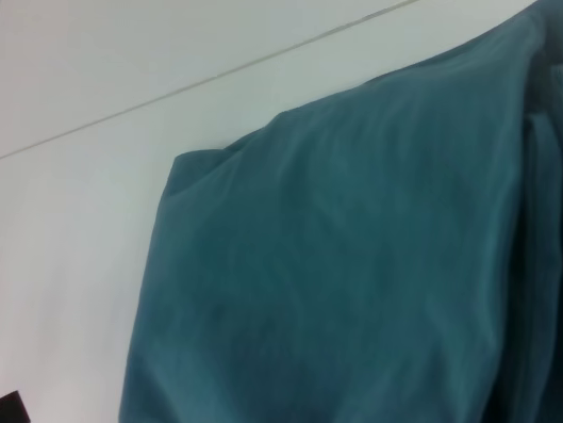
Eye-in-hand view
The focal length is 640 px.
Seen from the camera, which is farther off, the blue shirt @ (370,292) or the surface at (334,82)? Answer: My answer is the surface at (334,82).
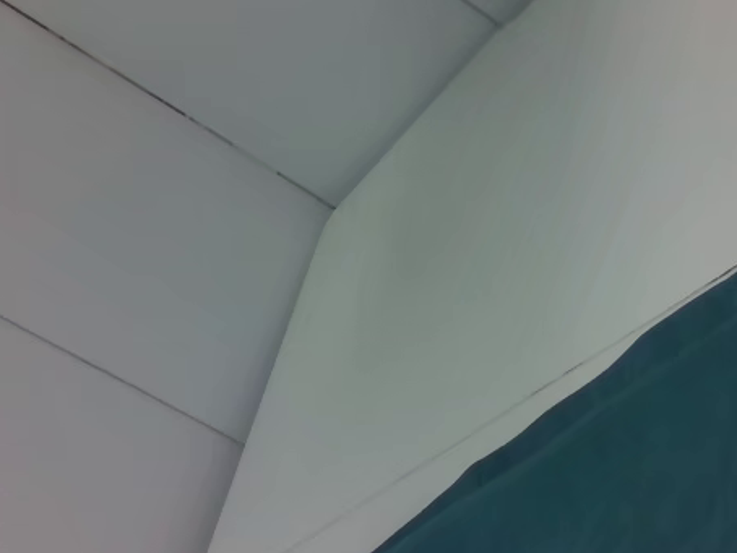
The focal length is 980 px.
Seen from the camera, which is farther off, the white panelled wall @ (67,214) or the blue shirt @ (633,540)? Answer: My answer is the white panelled wall.
